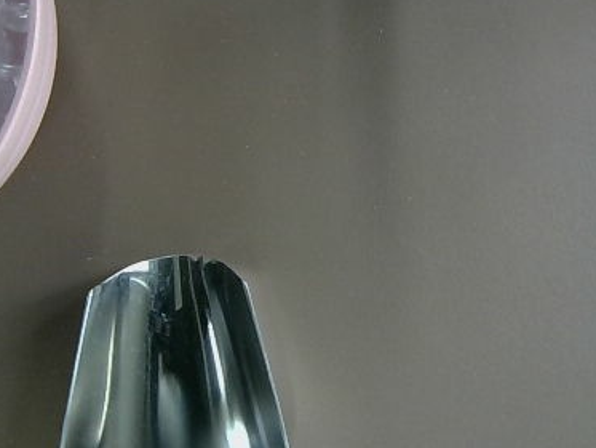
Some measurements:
Input: How far away from the viewer does the point at x=290, y=311 sit (centimeters)? Round it. Format: JSON
Output: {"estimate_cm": 35}
Input: Let me know the depth of the point at x=67, y=365. [centimeters] Round it. Format: JSON
Output: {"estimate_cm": 35}
Input: How far does the camera sit from the point at x=109, y=226 (centimeters)? Round it. Format: JSON
Output: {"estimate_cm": 35}
Input: Tell me the distance between the camera and the point at x=584, y=391. [centimeters] Round it. Format: JSON
Output: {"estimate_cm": 34}
Input: Depth estimate for the point at x=275, y=122, please. [centimeters] Round it. Format: JSON
Output: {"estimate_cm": 34}
